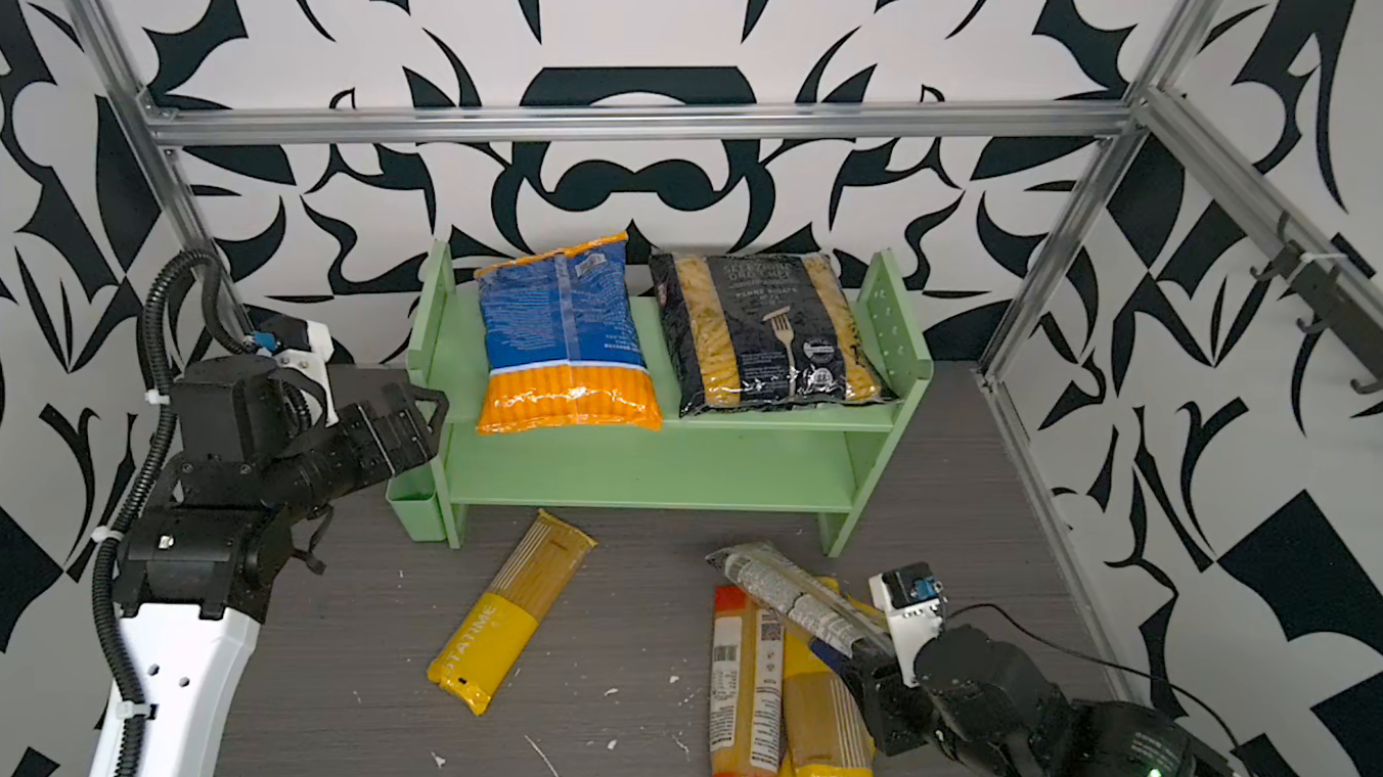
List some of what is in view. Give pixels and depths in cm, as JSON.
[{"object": "black penne pasta bag", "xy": [769, 330], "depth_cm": 80.1}]
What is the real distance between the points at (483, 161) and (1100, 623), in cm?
99.7
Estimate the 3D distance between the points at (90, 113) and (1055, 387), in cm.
128.5
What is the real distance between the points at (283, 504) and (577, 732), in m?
0.502
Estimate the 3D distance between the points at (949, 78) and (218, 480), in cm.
91.6
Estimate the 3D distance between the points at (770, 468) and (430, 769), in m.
0.522
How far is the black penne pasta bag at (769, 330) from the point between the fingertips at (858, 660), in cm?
33.6
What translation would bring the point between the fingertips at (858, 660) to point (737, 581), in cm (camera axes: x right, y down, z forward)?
-8.9, -5.2, 12.9
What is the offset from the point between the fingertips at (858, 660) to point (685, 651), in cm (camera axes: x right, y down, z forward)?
-13.6, 4.6, 20.7
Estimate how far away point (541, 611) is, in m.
0.949
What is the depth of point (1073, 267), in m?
1.090
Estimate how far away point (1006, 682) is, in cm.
48.5
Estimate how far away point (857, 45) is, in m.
0.897
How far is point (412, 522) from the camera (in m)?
0.996
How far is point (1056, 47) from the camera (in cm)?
90.0
